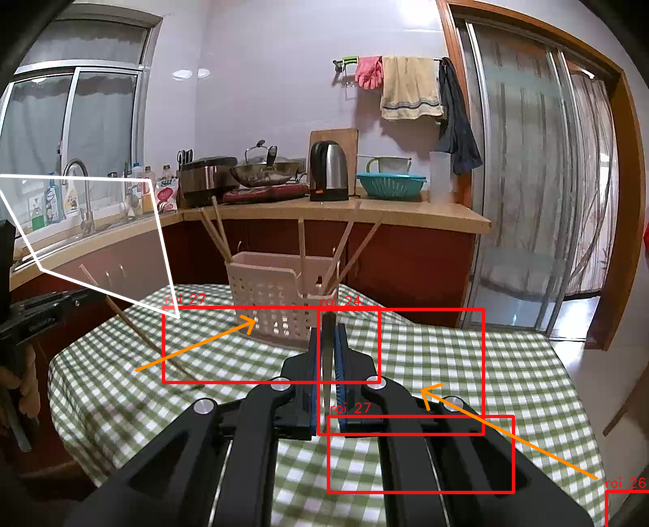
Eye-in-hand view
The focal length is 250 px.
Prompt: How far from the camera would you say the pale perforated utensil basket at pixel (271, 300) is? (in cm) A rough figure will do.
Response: 39

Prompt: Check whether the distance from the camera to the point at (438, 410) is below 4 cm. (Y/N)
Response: N

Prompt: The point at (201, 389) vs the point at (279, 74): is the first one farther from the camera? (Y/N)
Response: N

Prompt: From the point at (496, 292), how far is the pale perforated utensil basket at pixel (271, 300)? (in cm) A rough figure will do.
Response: 152

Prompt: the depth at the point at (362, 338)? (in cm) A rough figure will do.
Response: 44

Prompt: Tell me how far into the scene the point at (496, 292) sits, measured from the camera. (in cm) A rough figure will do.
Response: 134

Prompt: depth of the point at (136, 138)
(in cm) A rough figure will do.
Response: 108

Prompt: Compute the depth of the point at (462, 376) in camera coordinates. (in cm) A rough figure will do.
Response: 32

